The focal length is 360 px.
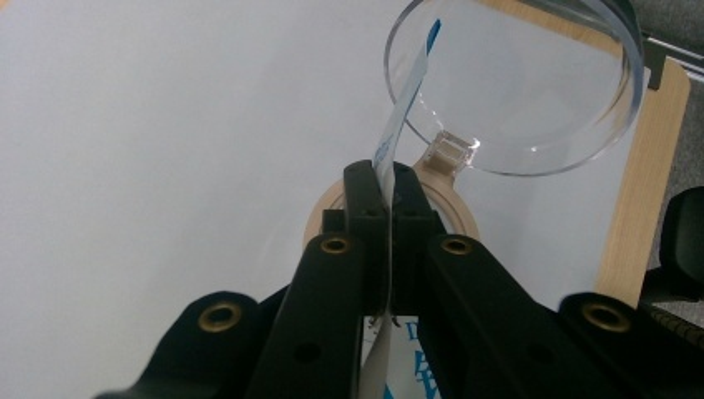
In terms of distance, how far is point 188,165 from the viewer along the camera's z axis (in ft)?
0.866

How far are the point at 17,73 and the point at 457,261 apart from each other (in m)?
0.366

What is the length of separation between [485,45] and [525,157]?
0.642 ft

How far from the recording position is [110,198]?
0.256 meters

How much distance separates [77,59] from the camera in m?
0.283

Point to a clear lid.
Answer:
(532,92)

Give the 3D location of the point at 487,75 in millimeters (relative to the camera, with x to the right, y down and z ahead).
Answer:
(109, -100, 289)

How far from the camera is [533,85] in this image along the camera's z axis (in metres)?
0.287

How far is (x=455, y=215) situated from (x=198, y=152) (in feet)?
0.641

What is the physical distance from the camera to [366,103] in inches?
11.01

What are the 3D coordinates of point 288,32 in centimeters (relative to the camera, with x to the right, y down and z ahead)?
(-5.2, -13.6, 29.3)

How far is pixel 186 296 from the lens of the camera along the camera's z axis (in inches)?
9.50

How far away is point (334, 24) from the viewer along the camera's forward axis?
0.297 metres

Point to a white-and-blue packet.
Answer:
(407, 107)

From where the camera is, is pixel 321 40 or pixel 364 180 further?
pixel 321 40

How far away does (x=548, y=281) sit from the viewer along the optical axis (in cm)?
25.1

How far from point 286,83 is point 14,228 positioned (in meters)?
0.217

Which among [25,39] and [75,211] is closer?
[75,211]

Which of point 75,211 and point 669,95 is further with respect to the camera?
point 669,95
